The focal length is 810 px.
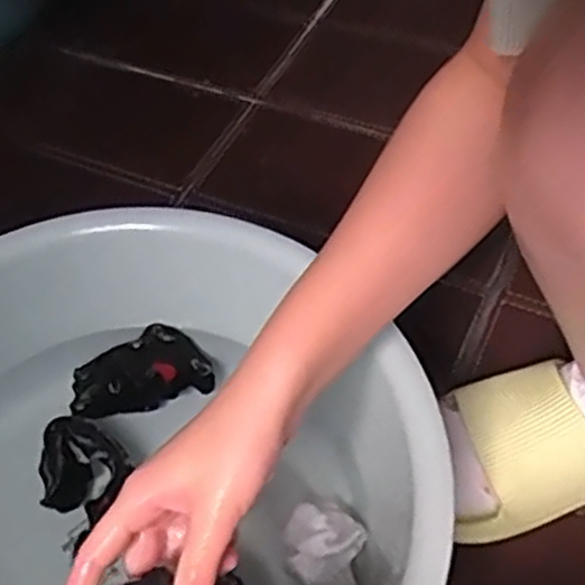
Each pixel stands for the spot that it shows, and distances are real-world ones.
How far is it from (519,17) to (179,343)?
36.4 centimetres

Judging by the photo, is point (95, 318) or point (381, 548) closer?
point (381, 548)

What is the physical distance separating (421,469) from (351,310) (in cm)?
11.0

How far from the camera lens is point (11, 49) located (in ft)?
3.062

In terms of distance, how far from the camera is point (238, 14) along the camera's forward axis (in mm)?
959

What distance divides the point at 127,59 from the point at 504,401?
57.3 centimetres

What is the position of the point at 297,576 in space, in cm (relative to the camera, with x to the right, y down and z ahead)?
(0.3, 17.6, 50.7)

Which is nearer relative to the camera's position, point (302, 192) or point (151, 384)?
point (151, 384)

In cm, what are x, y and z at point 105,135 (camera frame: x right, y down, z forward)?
(-20.0, -16.9, 84.9)

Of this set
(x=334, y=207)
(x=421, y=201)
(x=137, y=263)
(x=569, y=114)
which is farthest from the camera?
(x=334, y=207)

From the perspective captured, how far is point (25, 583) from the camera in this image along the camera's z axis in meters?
0.544

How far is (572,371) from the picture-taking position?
56.7 centimetres

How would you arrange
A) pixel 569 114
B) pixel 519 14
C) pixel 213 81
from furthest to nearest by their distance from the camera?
1. pixel 213 81
2. pixel 519 14
3. pixel 569 114

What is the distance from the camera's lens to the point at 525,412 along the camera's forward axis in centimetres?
55.7

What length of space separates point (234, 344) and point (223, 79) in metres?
0.408

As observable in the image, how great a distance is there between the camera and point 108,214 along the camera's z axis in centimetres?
56.6

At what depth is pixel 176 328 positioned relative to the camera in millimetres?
620

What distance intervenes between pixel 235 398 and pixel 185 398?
0.237 m

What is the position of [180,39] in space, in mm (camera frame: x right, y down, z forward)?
(-130, -294, 929)

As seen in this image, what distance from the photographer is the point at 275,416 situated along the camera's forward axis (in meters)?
0.367

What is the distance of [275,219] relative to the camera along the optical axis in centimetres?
79.2

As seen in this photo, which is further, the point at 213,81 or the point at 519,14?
the point at 213,81

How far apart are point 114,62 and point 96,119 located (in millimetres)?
84
